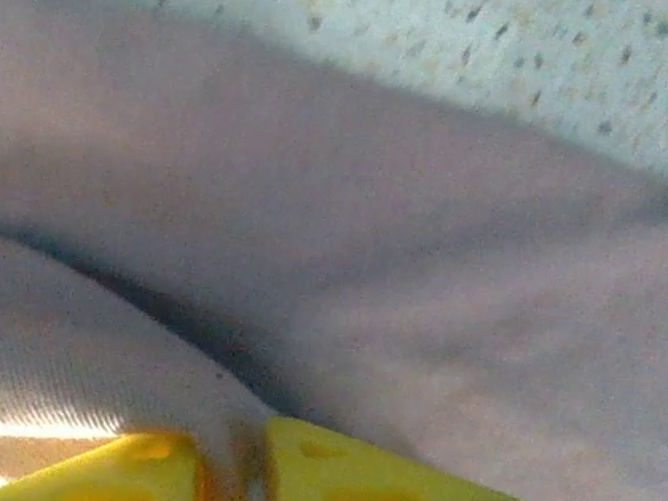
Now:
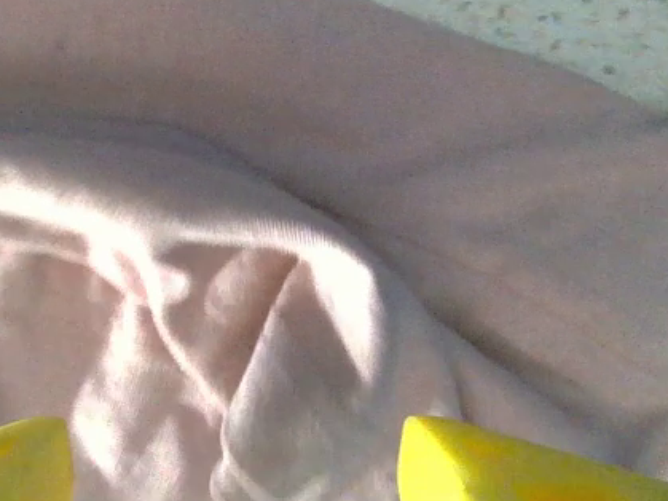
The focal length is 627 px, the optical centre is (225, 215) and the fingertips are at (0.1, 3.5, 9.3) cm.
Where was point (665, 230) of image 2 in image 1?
out of view
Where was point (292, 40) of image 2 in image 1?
[173, 104]
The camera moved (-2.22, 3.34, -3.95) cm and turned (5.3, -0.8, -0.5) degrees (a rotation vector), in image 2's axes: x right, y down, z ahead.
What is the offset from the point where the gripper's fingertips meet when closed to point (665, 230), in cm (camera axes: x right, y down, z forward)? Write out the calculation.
In image 1: out of view, so can't triangulate
Depth by eye ≈ 16.8 cm
Right of the camera ≈ 12.0 cm
Down from the camera ≈ 0.4 cm
From the fingertips = (right, down, depth) − fingertips = (12.0, 0.4, 16.8) − (0.1, 3.5, 9.3) = (11.9, -3.1, 7.5) cm
Is that point where the fingertips would close? no
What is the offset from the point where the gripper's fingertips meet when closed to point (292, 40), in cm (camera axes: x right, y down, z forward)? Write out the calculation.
In image 1: (173, 104)
Lens distortion: small
Corrected for the turn = (173, 104) rotated by (-5.3, 0.8, 0.5) degrees = (183, 163)
Parallax in y = 163 − 40 = 123 px
Pixels from centre = 163 − 215 = -52 px
Depth = (focal length × move down − pixels from centre × move ahead) / parallax = (627 × 3.34 − (-52) × (-3.95)) / 123 = (2094.18 − 205.4) / 123 = 1888.78 / 123 = 15.4 cm
Right of the camera = (x − centre x) × depth / focal length = (292 − 225) × 15.4 / 627 = 1.6 cm
Down from the camera = (y − centre y) × depth / focal length = (40 − 215) × 15.4 / 627 = -4.3 cm
From the fingertips = (right, down, depth) − fingertips = (1.6, -4.3, 15.4) − (0.1, 3.5, 9.3) = (1.5, -7.8, 6.1) cm
Is that point where the fingertips would close? no
